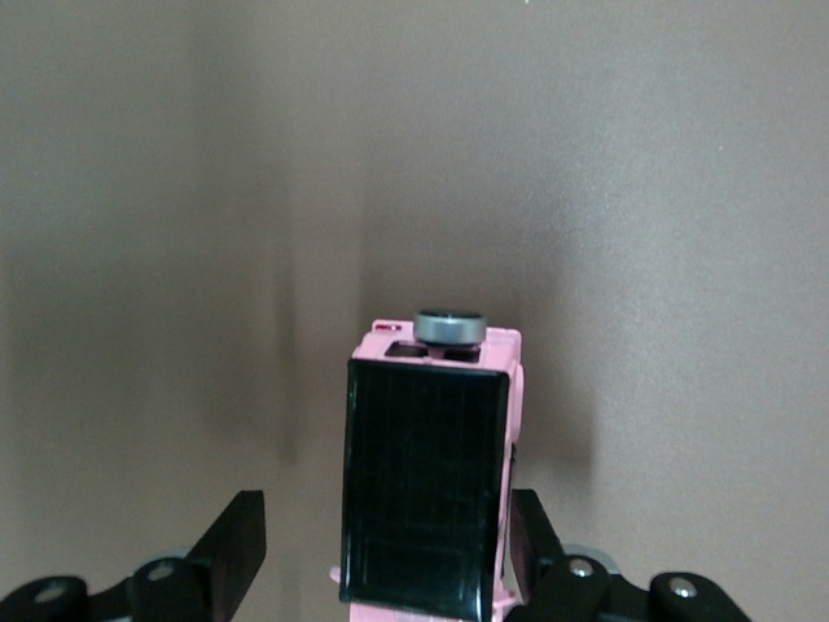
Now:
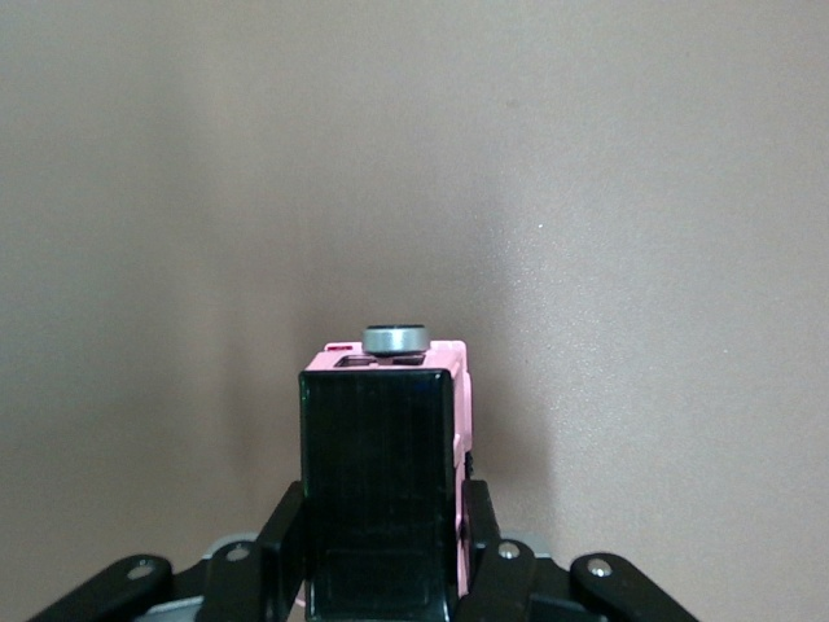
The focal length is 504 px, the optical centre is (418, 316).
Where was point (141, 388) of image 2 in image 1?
[106, 171]
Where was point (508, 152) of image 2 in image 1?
out of view
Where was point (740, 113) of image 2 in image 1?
out of view
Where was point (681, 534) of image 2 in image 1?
[644, 344]
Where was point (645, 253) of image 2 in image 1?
[639, 30]
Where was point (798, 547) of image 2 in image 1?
[767, 363]
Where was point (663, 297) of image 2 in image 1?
[654, 82]
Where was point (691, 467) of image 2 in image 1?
[663, 273]
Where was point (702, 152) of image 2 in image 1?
out of view
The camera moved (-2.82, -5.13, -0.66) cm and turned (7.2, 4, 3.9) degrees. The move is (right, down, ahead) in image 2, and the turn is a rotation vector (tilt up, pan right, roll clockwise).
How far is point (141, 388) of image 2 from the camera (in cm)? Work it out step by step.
Match in image 1: (106, 171)
Lens distortion: small
Without the rotation = (106, 171) rotated by (-7.2, -4, -3.9) degrees = (57, 255)
Parallax in y = 255 - 388 = -133 px
Pixels from centre = 255 - 316 = -61 px
Depth = (focal length * move down - pixels from centre * move ahead) / parallax = (504 * (-5.13) - (-61) * (-0.66)) / (-133) = (-2585.52 - 40.26) / (-133) = -2625.78 / (-133) = 19.7 cm
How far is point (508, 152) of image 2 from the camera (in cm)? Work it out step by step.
Match in image 1: out of view, so can't triangulate
Estimated depth ≈ 18.3 cm
